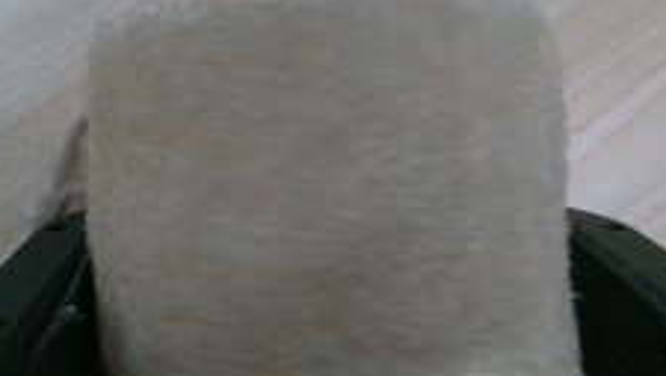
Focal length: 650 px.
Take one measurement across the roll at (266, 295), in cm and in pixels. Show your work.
Actual size ~ 5.4 cm
Edges: (103, 313), (565, 265)
Size in pixels = sqrt((565 - 103)**2 + (313 - 265)**2) = 464 px
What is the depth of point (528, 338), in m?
0.07
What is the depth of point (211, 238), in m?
0.07
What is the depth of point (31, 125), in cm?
10.6
